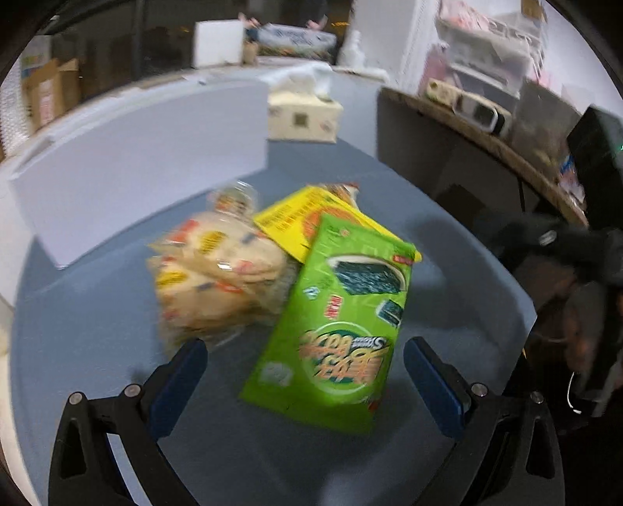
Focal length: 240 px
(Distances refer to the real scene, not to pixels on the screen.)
- distance from point [131, 140] to point [396, 209]? Roughly is fine.
- 0.29 m.
- Guess how far point [385, 217] is from the lens. Roughly is fine.
- 0.26 m.
- Estimate depth: point [180, 388]. Roughly is fine.
- 0.07 m.
- Identify the one closer to the camera: point [220, 191] or point [384, 369].
- Point [384, 369].
